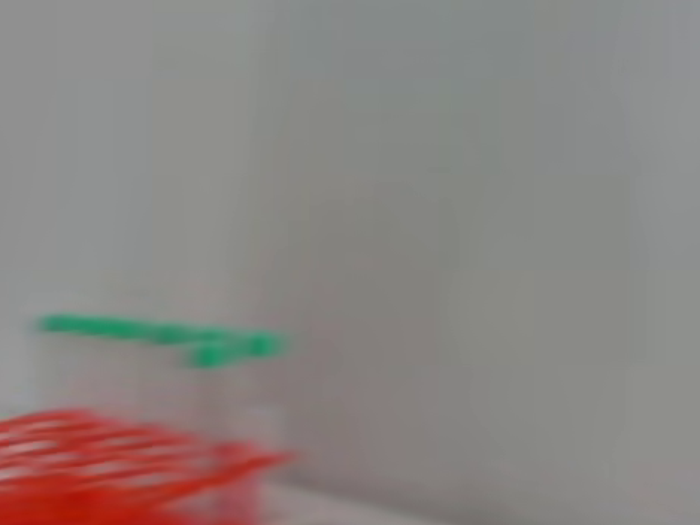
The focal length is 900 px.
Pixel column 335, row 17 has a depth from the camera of 54.1 centimeters.
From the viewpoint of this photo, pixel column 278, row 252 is 58.3 centimeters away.
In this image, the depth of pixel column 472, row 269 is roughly 50.0 centimeters.
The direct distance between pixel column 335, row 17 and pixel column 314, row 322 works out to 18.8 centimeters.
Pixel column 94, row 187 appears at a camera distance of 67.4 centimeters.
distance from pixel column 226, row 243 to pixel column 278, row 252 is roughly 4.5 centimeters
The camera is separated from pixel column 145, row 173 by 64.4 centimeters.
